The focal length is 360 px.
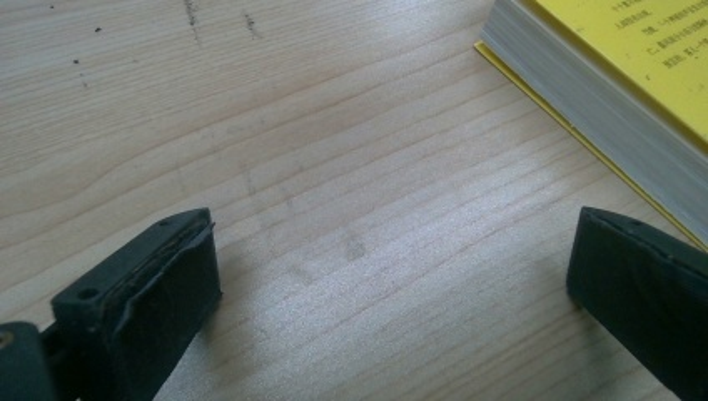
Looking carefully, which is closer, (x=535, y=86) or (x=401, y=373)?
(x=401, y=373)

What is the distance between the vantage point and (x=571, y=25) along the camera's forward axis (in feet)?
0.343

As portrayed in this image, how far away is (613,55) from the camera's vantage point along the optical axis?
0.100 metres

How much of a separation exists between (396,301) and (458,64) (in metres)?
0.089

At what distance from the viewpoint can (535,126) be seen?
0.121 meters

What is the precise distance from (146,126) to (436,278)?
0.349 feet

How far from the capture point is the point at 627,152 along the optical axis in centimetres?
10.6

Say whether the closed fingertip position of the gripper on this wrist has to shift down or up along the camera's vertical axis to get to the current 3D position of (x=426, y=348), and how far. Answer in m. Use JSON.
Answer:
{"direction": "down", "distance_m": 0.030}

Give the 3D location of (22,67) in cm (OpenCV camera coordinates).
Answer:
(-12.4, -5.0, 13.4)

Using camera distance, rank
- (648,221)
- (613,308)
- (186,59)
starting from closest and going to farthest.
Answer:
(613,308) < (648,221) < (186,59)

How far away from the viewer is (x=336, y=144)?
0.387ft

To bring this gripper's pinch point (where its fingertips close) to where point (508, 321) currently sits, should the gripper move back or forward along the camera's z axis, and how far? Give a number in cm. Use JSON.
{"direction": "back", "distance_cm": 2.0}

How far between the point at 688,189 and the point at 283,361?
0.117m

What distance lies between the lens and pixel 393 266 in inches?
3.95

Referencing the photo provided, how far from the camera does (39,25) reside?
0.144 m

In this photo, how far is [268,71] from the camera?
0.433ft

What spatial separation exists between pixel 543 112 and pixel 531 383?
0.085 m

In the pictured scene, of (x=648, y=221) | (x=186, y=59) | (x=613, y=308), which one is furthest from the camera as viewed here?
(x=186, y=59)

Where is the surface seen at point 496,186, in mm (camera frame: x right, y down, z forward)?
(44, -4, 111)

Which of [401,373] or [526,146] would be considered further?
[526,146]

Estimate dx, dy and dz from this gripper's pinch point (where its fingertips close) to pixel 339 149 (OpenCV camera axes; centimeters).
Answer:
(-1.4, -2.4, 0.3)

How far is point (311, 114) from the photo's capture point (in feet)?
0.404

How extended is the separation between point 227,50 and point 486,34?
9.5 centimetres

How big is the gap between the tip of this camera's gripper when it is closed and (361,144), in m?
0.027

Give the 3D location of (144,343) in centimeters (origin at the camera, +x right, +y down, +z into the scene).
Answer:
(-3.5, 2.4, 6.0)

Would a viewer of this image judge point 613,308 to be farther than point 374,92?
No

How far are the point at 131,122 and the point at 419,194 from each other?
0.100m
